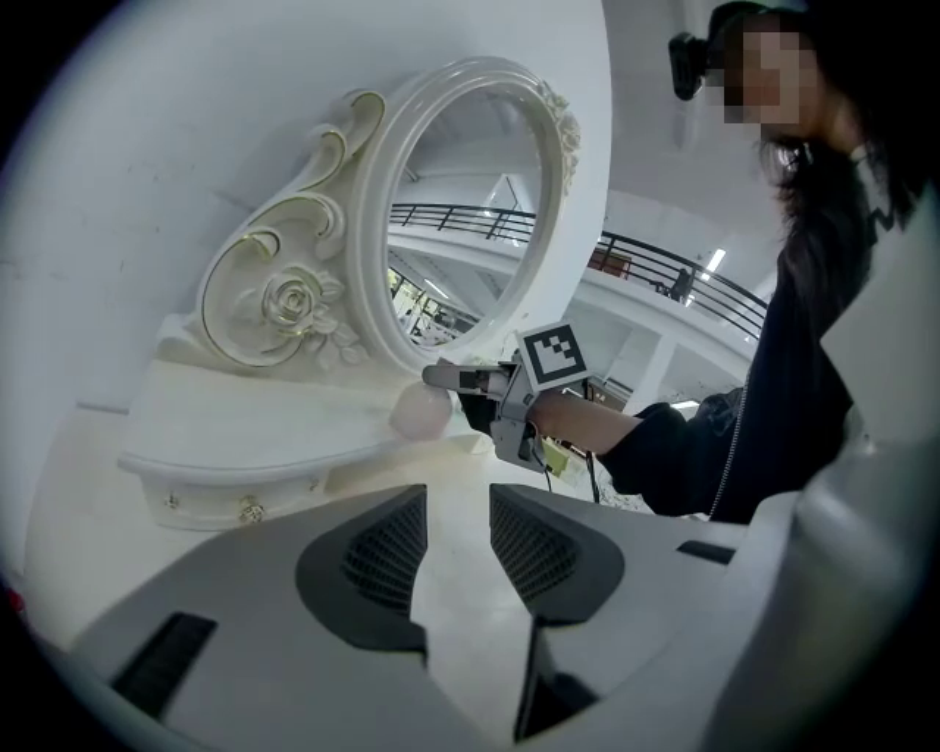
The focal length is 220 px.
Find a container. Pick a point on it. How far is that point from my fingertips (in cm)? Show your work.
Where the fingertips would meet: pixel (483, 476), depth: about 11.0 cm
Container: pixel (419, 416), depth: about 27.0 cm
Forward = object depth - fingertip depth = 27.0 - 11.0 = 16.0 cm
Right of the fingertips: about -6.9 cm
Down from the fingertips: about -0.1 cm
Total distance = sqrt(forward^2 + right^2 + down^2) = sqrt(16.0^2 + (-6.9)^2 + (-0.1)^2) = 17.4 cm
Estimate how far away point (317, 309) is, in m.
0.212
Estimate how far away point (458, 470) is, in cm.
43.8
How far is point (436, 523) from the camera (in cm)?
27.9
